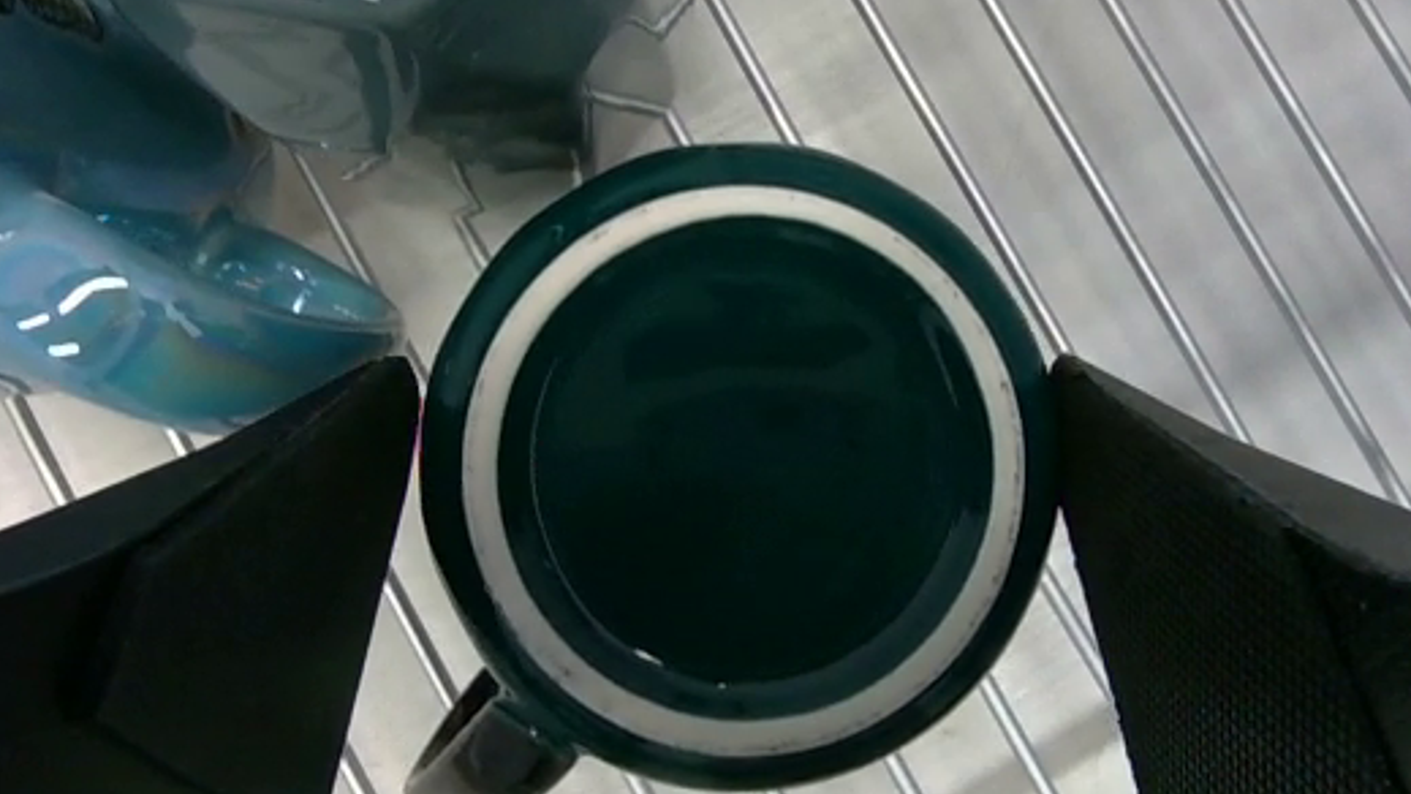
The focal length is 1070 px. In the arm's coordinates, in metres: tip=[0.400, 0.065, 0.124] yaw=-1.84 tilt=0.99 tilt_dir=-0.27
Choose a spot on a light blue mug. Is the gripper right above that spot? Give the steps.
Light blue mug: pixel (50, 194)
Going straight down, the gripper lands at: (724, 368)
Gap right in the picture ≈ -0.084 m
Gap up in the picture ≈ 0.022 m
Picture right, in the arm's axes = (cos(yaw), sin(yaw)) = (cos(-1.84), sin(-1.84)) = (-0.266, -0.964)
Picture up, in the arm's axes = (-sin(yaw), cos(yaw)) = (0.964, -0.266)
Move = gap right × picture right + gap up × picture up = -0.084 × (-0.266, -0.964) + 0.022 × (0.964, -0.266) = (0.044, 0.075) m
Target = tip + move = (0.400, 0.065) + (0.044, 0.075) = (0.444, 0.140) m
Length of the move = √(0.044² + 0.075²) = 0.087 m
Lined up (within 0.02 m)? 0.087 ≥ 0.02, so no
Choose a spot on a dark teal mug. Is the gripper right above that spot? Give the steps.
Dark teal mug: pixel (740, 482)
Going straight down, the gripper lands at: (724, 368)
Gap right in the picture ≈ 0.002 m
Gap up in the picture ≈ -0.015 m
Picture right, in the arm's axes = (cos(yaw), sin(yaw)) = (cos(-1.84), sin(-1.84)) = (-0.266, -0.964)
Picture up, in the arm's axes = (-sin(yaw), cos(yaw)) = (0.964, -0.266)
Move = gap right × picture right + gap up × picture up = 0.002 × (-0.266, -0.964) + (-0.015) × (0.964, -0.266) = (-0.015, 0.002) m
Target = tip + move = (0.400, 0.065) + (-0.015, 0.002) = (0.385, 0.067) m
Length of the move = √((-0.015)² + 0.002²) = 0.015 m
Lined up (within 0.02 m)? 0.015 < 0.02, so yes
